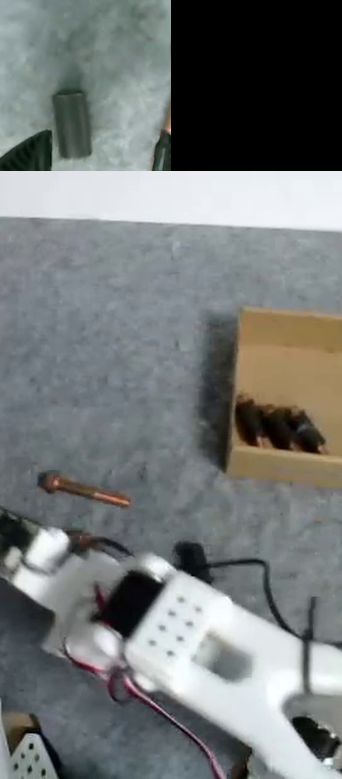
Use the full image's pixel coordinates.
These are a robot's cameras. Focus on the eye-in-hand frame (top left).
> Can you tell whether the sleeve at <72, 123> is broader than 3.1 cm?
no
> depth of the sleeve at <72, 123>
15 cm
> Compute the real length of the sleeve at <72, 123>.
4 cm
